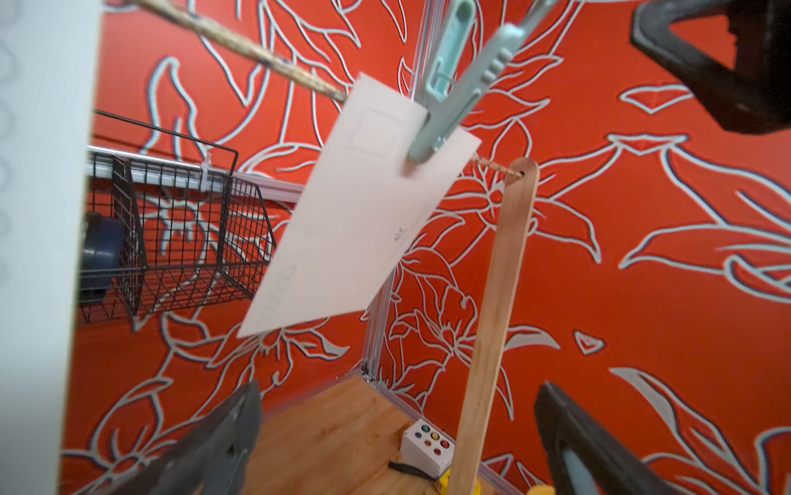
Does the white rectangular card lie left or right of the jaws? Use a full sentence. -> With respect to the fingers, the white rectangular card is located on the left.
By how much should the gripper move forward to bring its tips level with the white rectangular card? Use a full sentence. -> Looking down the gripper's axis, the fingertips are behind the white rectangular card by 2.6 inches.
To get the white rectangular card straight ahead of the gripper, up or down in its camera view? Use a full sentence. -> To point right at the white rectangular card, the image-frame shift for the gripper is up.
